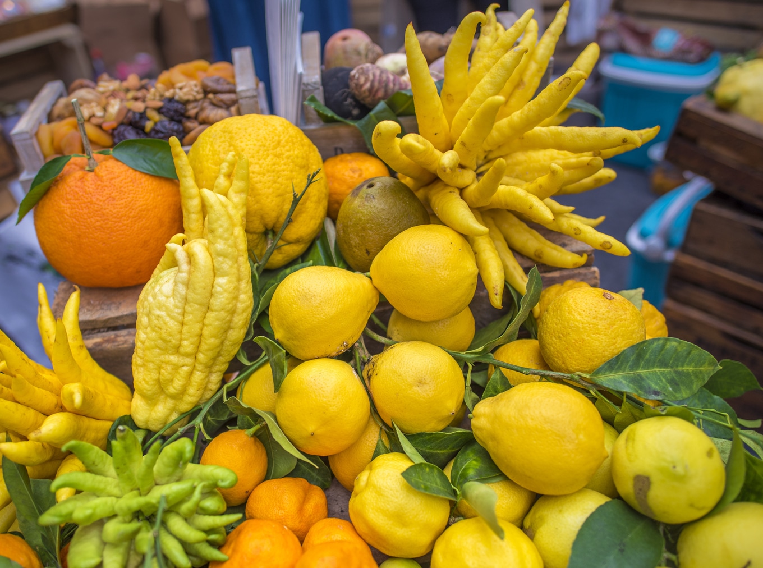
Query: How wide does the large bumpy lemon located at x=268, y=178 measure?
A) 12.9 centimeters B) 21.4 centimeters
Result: A
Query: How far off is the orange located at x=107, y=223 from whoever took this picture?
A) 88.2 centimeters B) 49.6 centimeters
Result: B
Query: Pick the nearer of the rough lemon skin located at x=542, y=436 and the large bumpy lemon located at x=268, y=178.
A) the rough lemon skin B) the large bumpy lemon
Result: A
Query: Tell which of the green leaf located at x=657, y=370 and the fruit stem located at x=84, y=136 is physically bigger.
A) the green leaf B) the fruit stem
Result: A
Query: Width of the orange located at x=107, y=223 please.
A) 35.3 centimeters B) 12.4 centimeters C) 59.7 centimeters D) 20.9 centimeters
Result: B
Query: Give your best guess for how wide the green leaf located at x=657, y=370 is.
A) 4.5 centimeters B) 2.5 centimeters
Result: A
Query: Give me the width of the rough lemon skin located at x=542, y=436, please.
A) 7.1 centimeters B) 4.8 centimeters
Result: A
